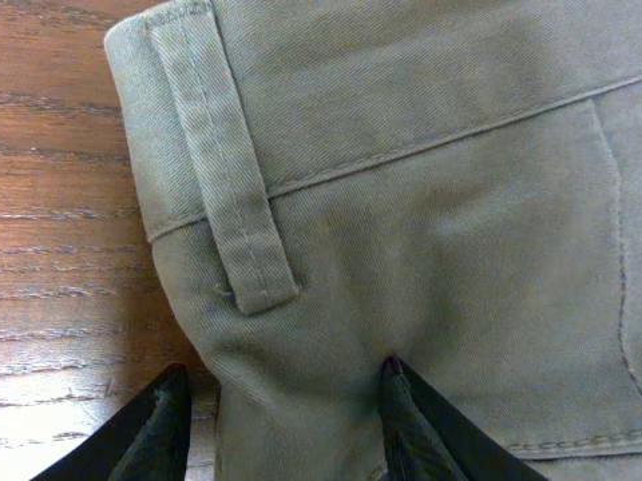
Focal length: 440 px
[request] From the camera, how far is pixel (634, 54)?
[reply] 10.9 cm
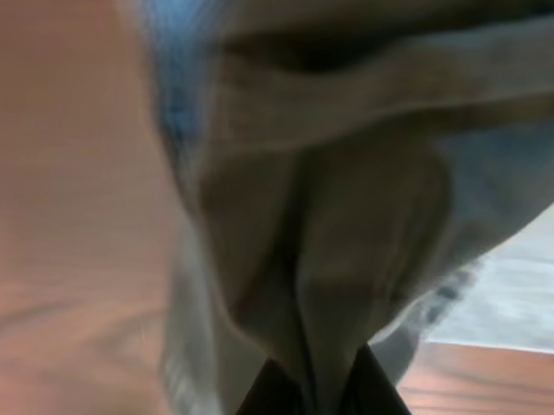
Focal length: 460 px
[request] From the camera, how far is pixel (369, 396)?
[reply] 6.5 cm
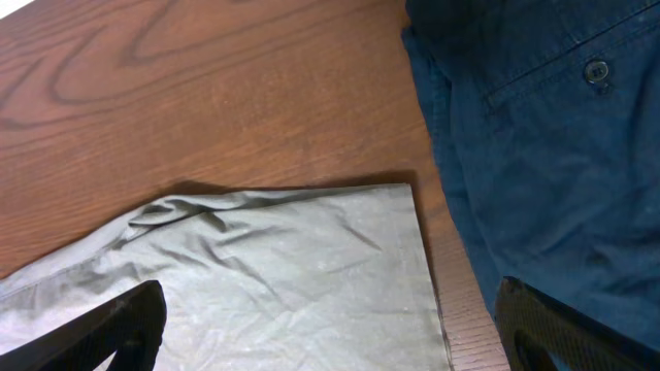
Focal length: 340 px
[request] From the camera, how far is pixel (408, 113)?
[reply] 27.2 cm
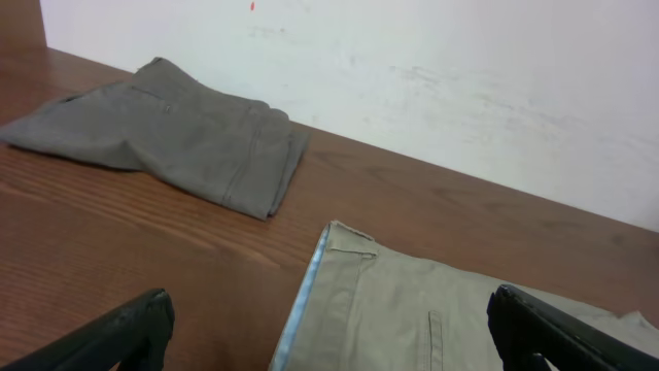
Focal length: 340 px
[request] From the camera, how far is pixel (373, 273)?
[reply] 32.9 cm
